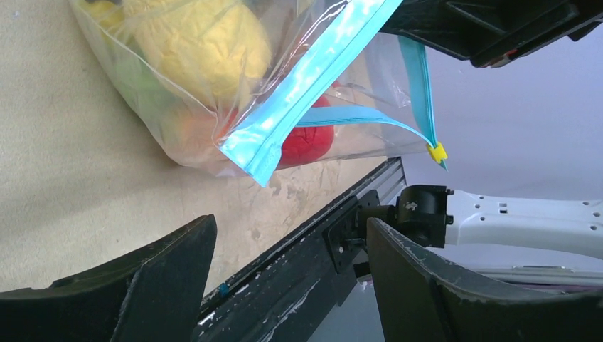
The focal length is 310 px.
If we only count the gripper's forward direction, how far is the yellow fruit at (202, 37) from the fingertips? 3.6 inches
aim check on the yellow fruit at (202, 37), tolerance 1 inch
(Y/N) N
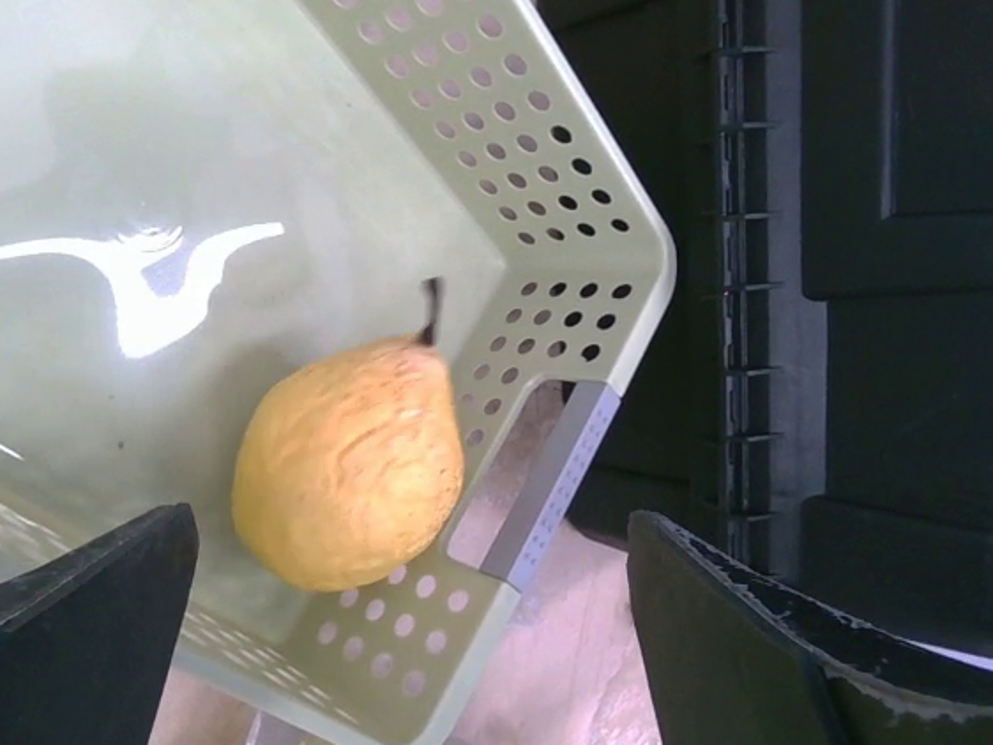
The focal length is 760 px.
If we only count the gripper's forward direction, how far is the yellow pear at (350, 451) from the fingertips? 2.2 inches
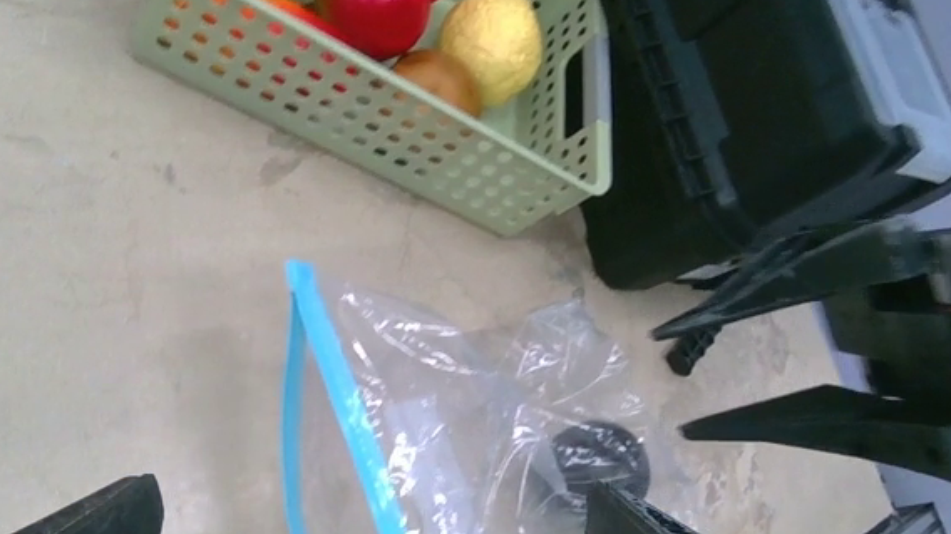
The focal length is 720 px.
If we only count the gripper's forward direction, how far is the pale green basket at (508, 169) from the fingertips? 12.0 inches
